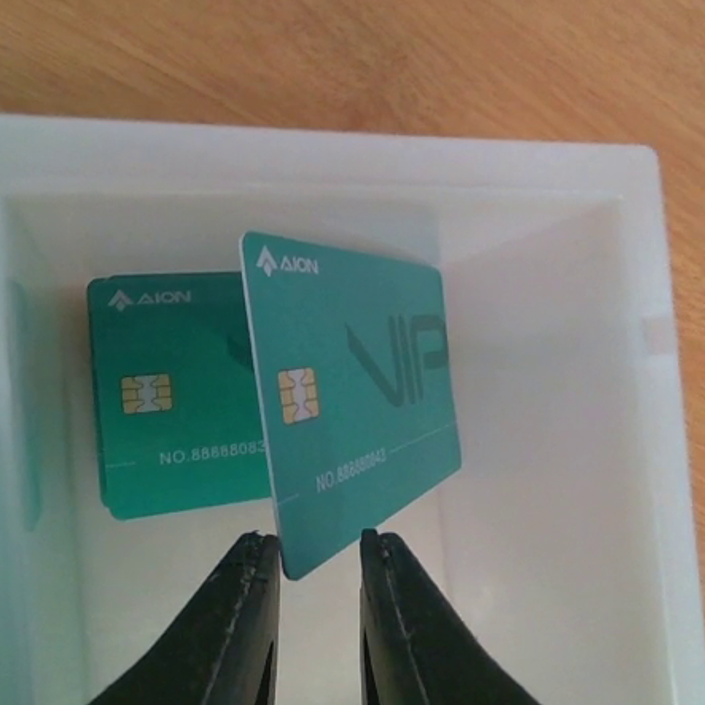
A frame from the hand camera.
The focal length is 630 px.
Operator: Is the straight-line separation between the teal card at (347, 325) and the gripper's fingertips at most 0.9 inches?
(A) No
(B) Yes
Robot: (A) No
Operator: To bring the box at (556, 543) to the teal card at (347, 325), should the robot move it toward the left or the right side of the image?
(A) right
(B) left
Robot: (B) left
Operator: Relative to where the box at (556, 543) is in the frame, is the teal card at (347, 325) up or down?
(A) up
(B) down
Robot: (A) up
